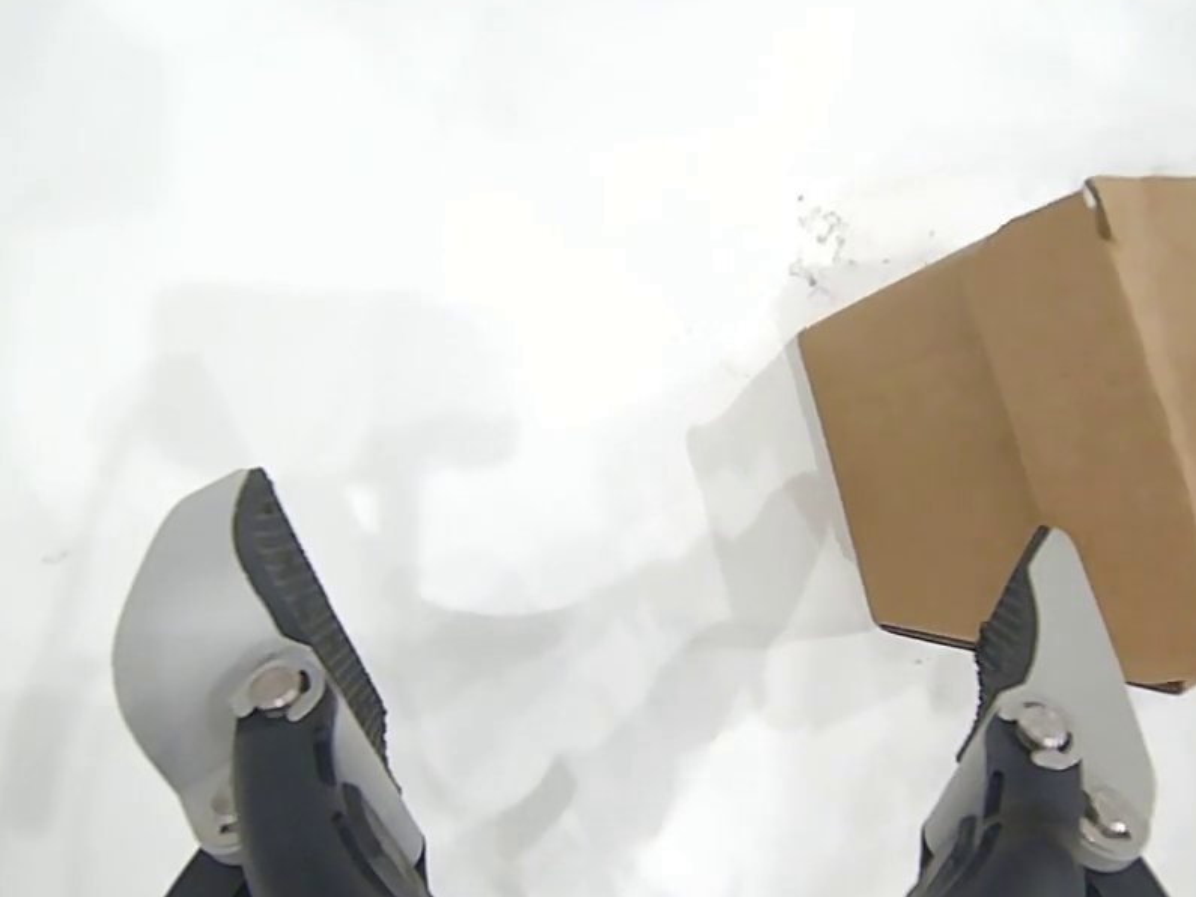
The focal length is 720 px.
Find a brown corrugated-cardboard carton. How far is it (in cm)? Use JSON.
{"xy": [1130, 370], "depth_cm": 11.2}
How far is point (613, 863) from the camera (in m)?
0.163
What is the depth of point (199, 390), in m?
0.138
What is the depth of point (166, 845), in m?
0.132
